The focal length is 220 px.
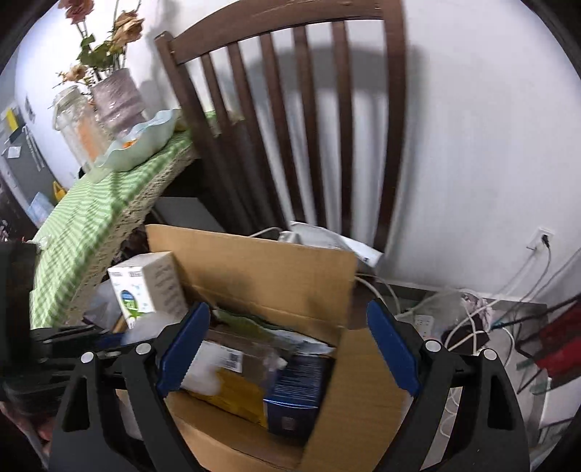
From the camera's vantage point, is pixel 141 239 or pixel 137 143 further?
pixel 141 239

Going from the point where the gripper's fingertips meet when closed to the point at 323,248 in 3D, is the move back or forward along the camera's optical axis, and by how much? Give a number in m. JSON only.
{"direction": "forward", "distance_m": 0.065}

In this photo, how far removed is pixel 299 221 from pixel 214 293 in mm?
239

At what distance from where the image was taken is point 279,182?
41.2 cm

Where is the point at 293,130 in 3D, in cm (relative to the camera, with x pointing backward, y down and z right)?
(-32.7, -17.8, 0.8)

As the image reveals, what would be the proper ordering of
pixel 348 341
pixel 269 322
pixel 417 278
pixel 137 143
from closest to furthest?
pixel 348 341, pixel 269 322, pixel 137 143, pixel 417 278

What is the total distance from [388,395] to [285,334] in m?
0.154

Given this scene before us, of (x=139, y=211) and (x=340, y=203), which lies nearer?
(x=139, y=211)

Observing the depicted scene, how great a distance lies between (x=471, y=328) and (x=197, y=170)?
96.0cm

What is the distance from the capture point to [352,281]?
7.51 inches

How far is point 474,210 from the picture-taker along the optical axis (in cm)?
39.3

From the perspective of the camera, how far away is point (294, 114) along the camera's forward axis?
30.9cm

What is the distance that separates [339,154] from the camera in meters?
0.310

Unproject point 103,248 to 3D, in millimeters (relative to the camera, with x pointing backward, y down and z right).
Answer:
(-244, 12, -272)

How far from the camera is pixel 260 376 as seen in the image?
0.824ft

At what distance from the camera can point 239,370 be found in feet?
0.821

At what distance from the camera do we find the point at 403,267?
0.638 meters

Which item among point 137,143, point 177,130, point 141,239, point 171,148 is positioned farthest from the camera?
point 141,239

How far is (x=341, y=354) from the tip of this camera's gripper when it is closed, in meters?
0.101

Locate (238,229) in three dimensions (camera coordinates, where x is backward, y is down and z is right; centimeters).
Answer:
(-52.1, -2.8, -12.1)

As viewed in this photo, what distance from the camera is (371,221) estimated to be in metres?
0.421

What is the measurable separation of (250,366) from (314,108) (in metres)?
0.361

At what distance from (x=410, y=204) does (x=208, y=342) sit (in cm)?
49.4

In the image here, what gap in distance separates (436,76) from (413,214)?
33.2cm

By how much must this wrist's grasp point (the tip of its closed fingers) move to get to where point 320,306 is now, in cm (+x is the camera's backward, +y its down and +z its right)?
(-8.5, 2.9, 3.0)

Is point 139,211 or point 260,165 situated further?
point 260,165

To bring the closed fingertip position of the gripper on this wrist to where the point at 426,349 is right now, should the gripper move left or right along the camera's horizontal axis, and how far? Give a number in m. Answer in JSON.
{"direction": "right", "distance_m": 0.051}
